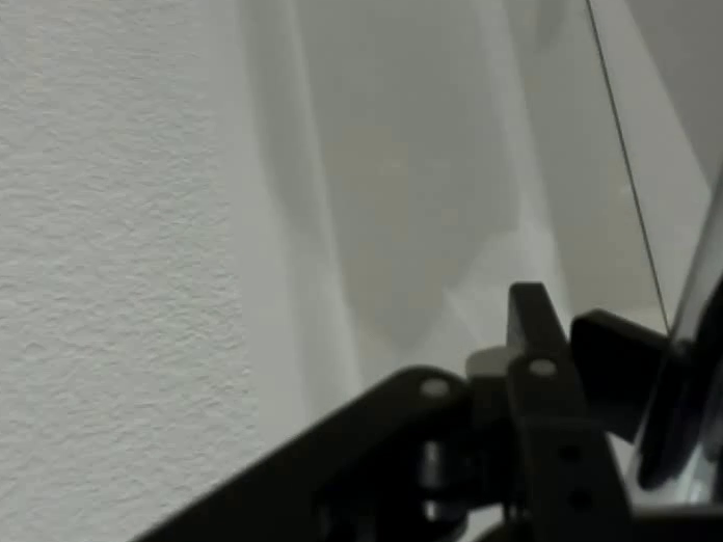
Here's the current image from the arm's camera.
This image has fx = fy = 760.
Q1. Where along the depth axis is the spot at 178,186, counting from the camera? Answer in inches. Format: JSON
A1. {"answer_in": 13.1}

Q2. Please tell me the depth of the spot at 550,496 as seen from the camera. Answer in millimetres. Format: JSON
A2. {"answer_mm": 88}

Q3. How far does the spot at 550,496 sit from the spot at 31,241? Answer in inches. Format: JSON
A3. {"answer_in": 10.9}

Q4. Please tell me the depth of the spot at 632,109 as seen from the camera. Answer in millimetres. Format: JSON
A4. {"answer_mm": 221}

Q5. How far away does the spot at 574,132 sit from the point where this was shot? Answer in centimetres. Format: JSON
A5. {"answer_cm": 22.1}

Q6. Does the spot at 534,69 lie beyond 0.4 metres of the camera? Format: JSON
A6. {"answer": false}

